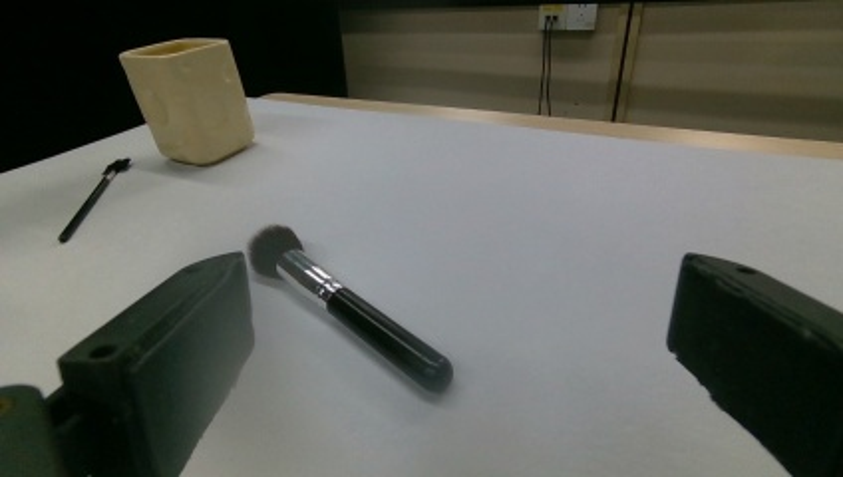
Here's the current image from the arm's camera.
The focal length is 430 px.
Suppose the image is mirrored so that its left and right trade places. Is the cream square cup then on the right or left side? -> Right.
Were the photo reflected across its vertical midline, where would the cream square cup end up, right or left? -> Right.
